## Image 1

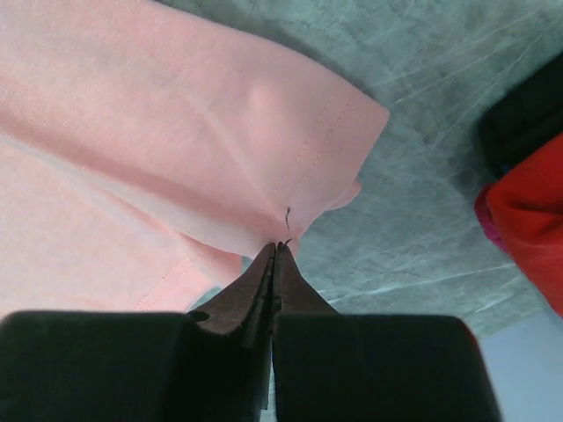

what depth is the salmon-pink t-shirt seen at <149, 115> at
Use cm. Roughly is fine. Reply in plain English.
12 centimeters or so.
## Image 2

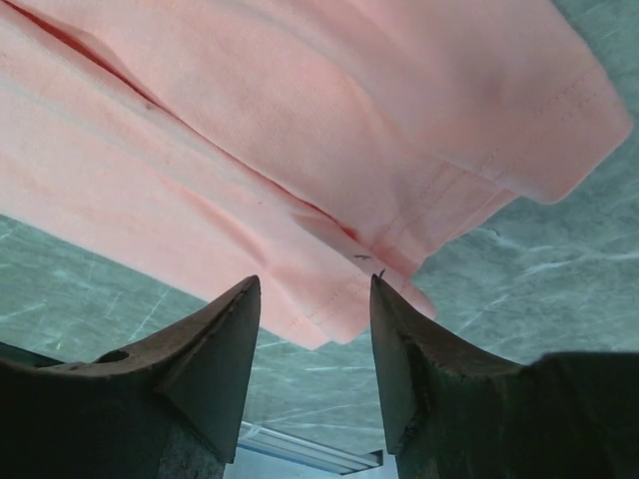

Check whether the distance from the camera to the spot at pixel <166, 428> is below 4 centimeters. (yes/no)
no
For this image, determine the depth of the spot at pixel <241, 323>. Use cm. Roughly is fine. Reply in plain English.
Around 12 centimeters.
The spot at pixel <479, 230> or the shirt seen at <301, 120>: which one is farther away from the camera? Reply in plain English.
The more distant is the spot at pixel <479, 230>.
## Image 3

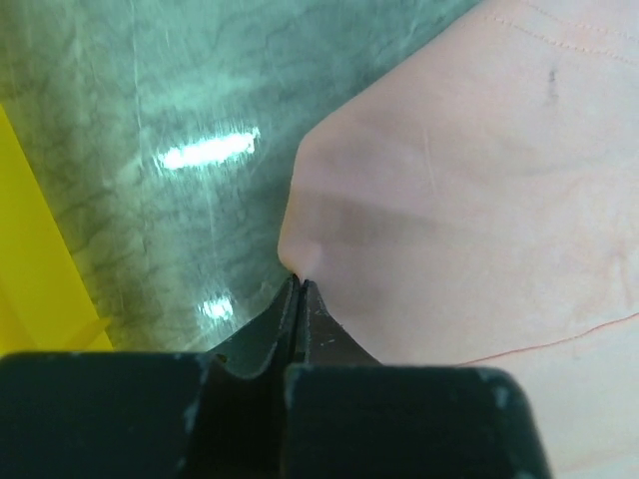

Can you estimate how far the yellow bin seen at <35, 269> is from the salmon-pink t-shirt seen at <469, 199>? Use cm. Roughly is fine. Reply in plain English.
About 15 centimeters.
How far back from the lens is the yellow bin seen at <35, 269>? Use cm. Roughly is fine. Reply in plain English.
11 centimeters or so.
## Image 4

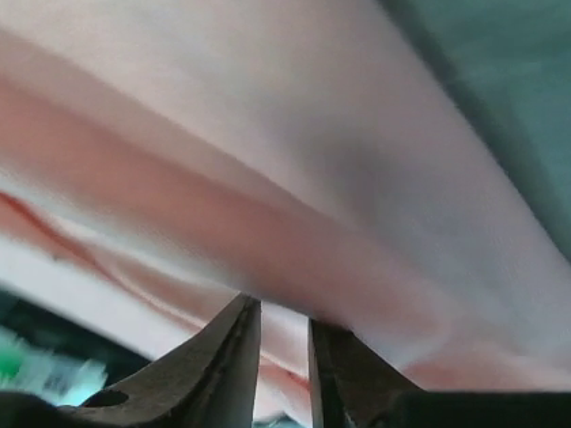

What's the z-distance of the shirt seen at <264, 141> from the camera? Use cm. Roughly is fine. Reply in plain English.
10 centimeters.
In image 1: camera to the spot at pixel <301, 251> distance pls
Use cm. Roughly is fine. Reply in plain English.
About 19 centimeters.
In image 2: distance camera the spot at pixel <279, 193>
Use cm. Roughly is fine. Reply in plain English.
The depth is 16 centimeters.
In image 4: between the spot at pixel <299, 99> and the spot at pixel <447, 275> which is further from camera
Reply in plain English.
The spot at pixel <447, 275> is the farther one.
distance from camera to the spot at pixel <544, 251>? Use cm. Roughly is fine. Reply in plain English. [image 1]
The depth is 11 centimeters.
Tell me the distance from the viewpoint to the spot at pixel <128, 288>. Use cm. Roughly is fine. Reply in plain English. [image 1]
19 centimeters, roughly.
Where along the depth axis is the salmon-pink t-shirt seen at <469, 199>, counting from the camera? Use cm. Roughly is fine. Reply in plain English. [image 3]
15 centimeters or so.
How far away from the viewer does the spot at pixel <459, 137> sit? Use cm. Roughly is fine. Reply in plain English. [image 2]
Roughly 14 centimeters from the viewpoint.
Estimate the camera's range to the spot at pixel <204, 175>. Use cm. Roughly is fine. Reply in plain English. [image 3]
The spot at pixel <204, 175> sits about 14 centimeters away.
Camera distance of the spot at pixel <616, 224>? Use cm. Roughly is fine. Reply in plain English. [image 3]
Close to 15 centimeters.
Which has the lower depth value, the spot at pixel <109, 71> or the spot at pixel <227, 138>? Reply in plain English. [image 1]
Pretty sure it's the spot at pixel <109, 71>.
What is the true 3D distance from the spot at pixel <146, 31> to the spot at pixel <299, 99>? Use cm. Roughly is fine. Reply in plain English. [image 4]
I get 3 centimeters.
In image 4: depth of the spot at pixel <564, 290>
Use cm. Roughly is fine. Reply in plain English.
Roughly 11 centimeters.
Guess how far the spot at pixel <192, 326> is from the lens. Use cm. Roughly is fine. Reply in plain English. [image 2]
I'd say 10 centimeters.
